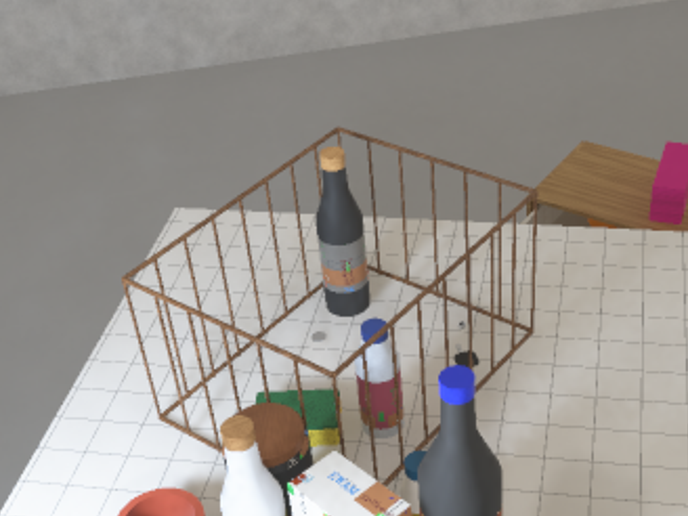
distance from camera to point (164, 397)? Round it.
1.4 meters.
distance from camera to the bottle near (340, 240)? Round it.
1.4 meters.
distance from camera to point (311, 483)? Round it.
1.0 meters.
